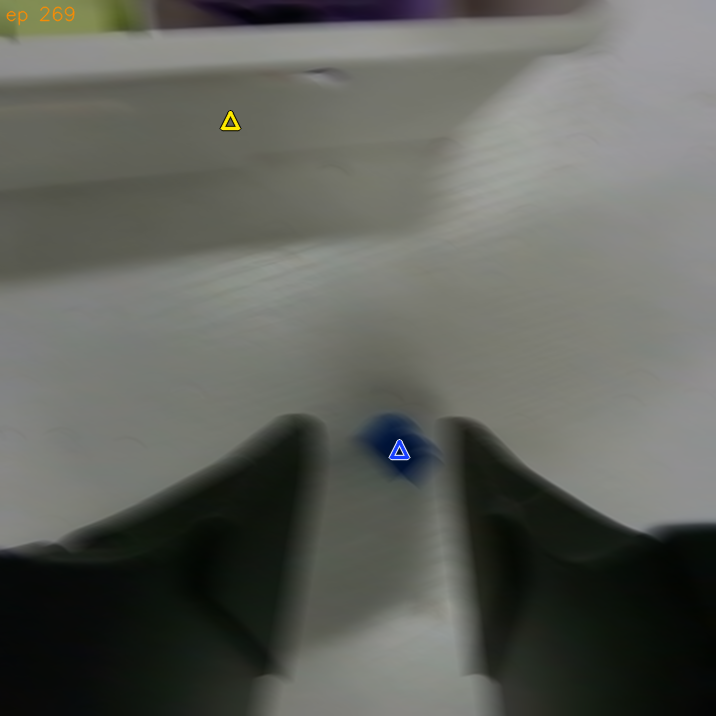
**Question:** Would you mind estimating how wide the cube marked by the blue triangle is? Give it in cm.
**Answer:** 1.1 cm

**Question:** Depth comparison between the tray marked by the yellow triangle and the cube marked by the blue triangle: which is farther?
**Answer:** the cube

